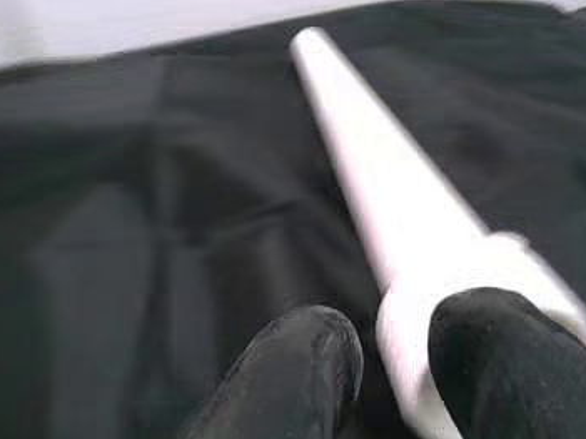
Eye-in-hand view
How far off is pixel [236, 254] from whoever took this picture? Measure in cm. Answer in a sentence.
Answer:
The camera is separated from pixel [236, 254] by 26.6 cm.
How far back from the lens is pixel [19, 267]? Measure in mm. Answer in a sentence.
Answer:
The z-distance from the camera to pixel [19, 267] is 287 mm.
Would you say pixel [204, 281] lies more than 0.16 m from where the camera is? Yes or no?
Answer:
yes
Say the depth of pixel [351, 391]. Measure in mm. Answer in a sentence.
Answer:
Seen from the camera, pixel [351, 391] lies at a depth of 87 mm.
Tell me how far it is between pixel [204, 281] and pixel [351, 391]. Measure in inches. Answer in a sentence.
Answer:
The vector from pixel [204, 281] to pixel [351, 391] has a length of 6.7 in.
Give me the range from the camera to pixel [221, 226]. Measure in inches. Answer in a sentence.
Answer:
Measured from the camera, pixel [221, 226] is 11.2 in away.
